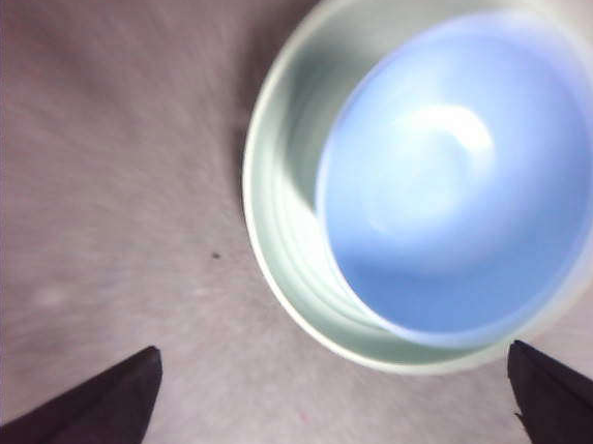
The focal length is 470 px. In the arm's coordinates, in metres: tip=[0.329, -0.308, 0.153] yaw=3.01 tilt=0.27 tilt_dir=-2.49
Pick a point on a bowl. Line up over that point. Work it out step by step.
Bowl: pixel (464, 181)
Where the gripper would land: (294, 266)
Error right in the image ≈ 0.092 m
Error up in the image ≈ 0.040 m
Image right, in the arm's axes = (cos(yaw), sin(yaw)) = (cos(3.01), sin(3.01)) = (-0.991, 0.131)
Image up, in the arm's axes = (-sin(yaw), cos(yaw)) = (-0.131, -0.991)
Move = error right · image right + error up · image up = 0.092 · (-0.991, 0.131) + 0.040 · (-0.131, -0.991) = (-0.096, -0.028) m
Target = tip + move = (0.329, -0.308) + (-0.096, -0.028) = (0.233, -0.336) m
Length of the move = √((-0.096)² + (-0.028)²) = 0.100 m
Lined up before moving (within 0.02 m)? 0.100 ≥ 0.02, so no
